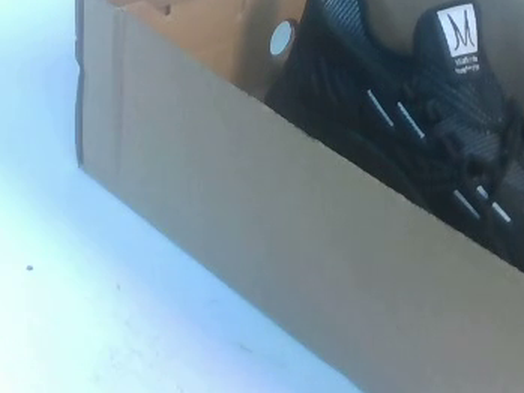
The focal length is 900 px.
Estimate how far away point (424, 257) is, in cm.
37.4
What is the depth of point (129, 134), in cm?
47.7
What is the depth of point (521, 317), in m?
0.347
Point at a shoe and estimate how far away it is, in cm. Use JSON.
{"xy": [425, 119], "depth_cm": 50.4}
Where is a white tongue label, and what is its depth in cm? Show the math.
Location: (460, 24)
Edges: (454, 6), (467, 71)
Span in pixels = sqrt((467 - 454)^2 + (71 - 6)^2) = 66 px
True span ≈ 3.7 cm
Depth = focal length * true span / span in pixels = 900 * 3.7 / 66 = 50.5 cm
